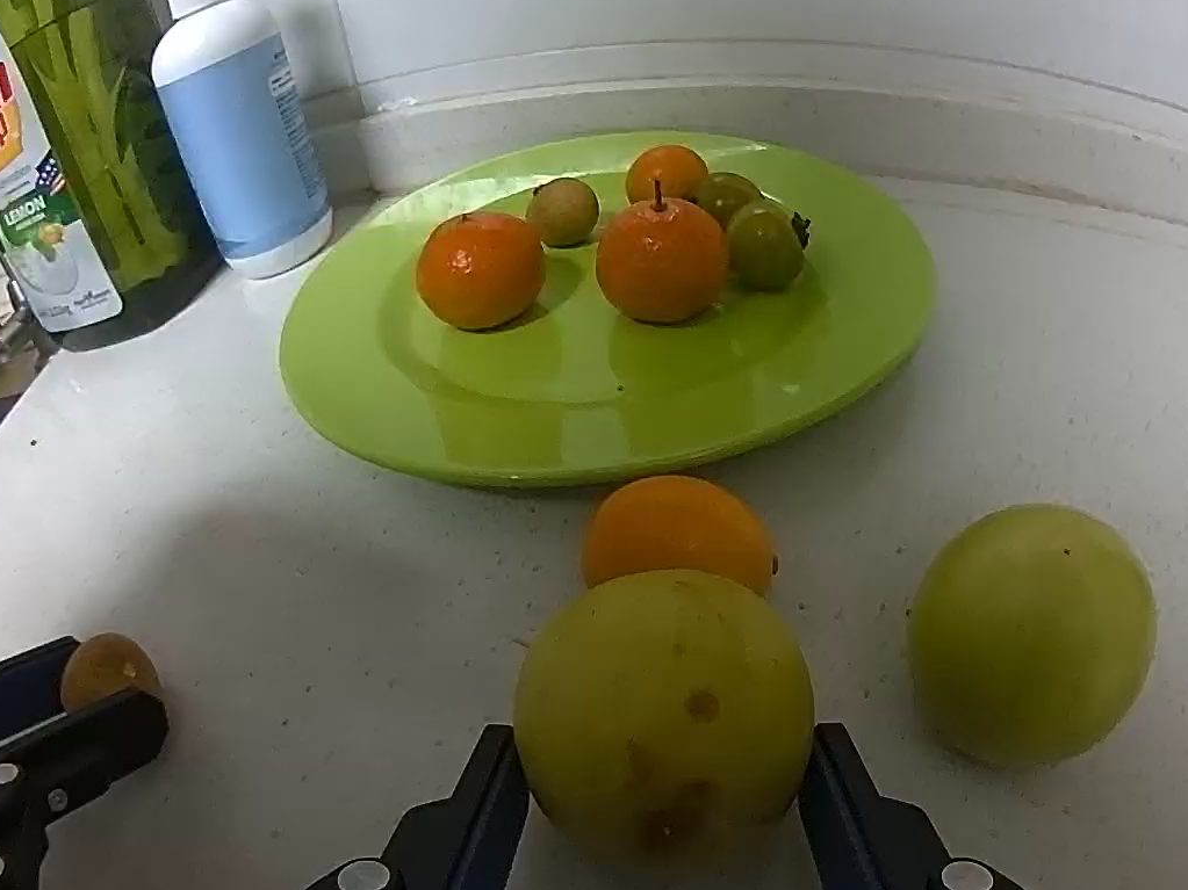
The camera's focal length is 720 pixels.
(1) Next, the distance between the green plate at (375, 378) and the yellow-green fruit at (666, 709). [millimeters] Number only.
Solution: 155
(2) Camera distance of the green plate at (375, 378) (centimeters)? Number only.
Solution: 20.0
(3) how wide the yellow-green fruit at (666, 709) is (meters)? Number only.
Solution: 0.046
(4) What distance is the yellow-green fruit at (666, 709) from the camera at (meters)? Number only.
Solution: 0.094
